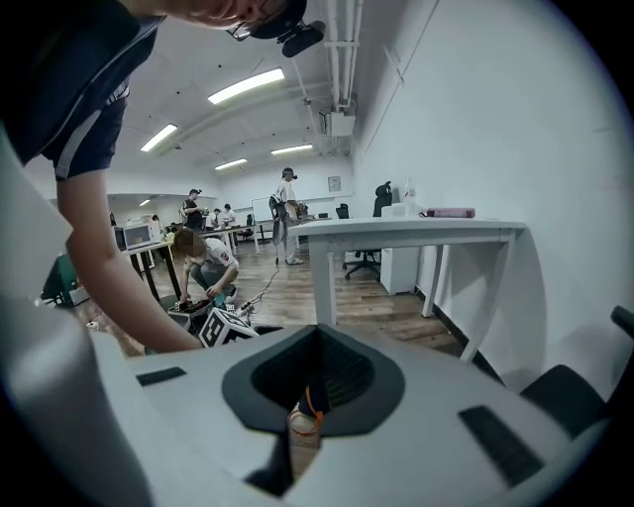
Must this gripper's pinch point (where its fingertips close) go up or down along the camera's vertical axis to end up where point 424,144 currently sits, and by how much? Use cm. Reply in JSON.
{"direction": "up", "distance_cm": 91.4}

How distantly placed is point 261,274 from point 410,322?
2014mm

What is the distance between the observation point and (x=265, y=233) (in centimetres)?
569.0

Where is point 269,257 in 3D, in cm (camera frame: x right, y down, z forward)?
(-102.0, 16.1, 314.1)

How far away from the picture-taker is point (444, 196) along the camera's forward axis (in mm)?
820

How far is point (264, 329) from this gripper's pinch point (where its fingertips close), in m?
0.283

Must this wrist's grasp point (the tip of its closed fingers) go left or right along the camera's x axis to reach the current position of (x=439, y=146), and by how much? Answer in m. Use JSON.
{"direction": "right", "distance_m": 0.857}

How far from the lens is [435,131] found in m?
0.724

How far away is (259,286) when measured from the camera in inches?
70.11

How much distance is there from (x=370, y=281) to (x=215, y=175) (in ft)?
22.032

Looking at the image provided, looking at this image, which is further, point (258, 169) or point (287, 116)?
point (258, 169)

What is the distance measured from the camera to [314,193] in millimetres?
4937

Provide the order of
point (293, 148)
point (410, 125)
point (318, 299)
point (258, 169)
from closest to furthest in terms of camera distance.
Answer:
1. point (318, 299)
2. point (410, 125)
3. point (293, 148)
4. point (258, 169)

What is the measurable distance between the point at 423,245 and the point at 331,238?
267mm

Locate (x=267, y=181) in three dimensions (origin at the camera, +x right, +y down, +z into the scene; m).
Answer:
(-1.762, -2.470, 4.941)

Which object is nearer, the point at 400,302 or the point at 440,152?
the point at 440,152

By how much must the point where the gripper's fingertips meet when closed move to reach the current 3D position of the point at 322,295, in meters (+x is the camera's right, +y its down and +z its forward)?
(0.023, 0.083, 0.332)

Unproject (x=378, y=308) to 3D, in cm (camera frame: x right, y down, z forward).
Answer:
(52.4, 49.3, 116.9)

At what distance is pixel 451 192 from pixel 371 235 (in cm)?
87.7

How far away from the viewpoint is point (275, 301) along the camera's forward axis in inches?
56.21

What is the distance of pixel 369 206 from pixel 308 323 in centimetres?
279.6

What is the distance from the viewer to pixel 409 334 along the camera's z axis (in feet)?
2.722

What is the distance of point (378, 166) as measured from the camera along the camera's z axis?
216.4cm

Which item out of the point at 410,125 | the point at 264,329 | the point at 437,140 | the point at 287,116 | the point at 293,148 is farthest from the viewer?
the point at 293,148

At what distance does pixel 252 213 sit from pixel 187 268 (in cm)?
453.0

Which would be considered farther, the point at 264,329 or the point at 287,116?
the point at 287,116

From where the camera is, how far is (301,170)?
15.599 ft
